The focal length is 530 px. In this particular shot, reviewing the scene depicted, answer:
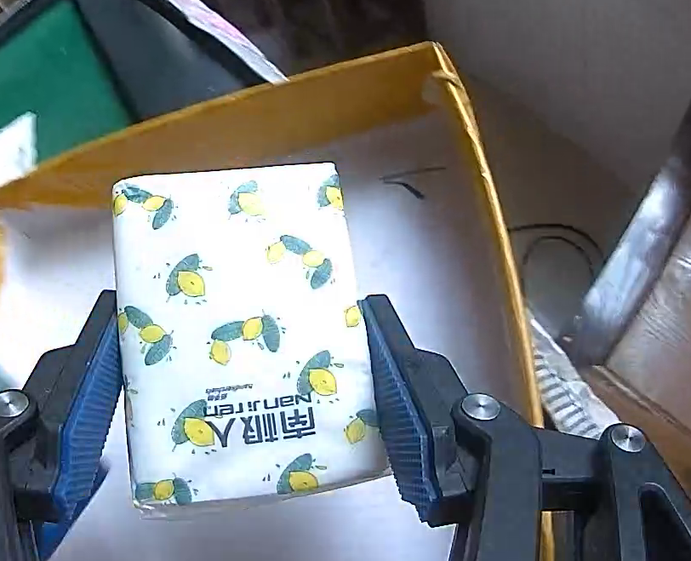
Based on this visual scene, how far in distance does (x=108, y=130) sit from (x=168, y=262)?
0.243 metres

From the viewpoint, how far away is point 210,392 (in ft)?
0.331

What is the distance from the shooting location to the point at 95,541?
0.578ft

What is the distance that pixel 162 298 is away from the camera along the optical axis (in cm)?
10.4

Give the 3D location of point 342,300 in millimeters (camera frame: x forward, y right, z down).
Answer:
(112, -1, 4)

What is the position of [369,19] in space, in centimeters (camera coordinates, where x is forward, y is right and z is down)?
(128.7, 8.6, -68.8)

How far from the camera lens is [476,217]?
18.1 centimetres

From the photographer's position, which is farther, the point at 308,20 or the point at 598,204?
the point at 308,20

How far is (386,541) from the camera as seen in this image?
15.2cm

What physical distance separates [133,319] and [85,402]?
0.083ft

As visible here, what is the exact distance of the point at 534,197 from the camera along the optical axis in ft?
3.480

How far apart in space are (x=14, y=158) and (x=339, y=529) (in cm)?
32.8

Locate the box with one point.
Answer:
(496, 238)

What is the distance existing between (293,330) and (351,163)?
117 millimetres

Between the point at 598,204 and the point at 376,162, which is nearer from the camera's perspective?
the point at 376,162

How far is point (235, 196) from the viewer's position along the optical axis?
11.3cm

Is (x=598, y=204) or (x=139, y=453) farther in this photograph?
(x=598, y=204)

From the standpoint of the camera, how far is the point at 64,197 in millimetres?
227
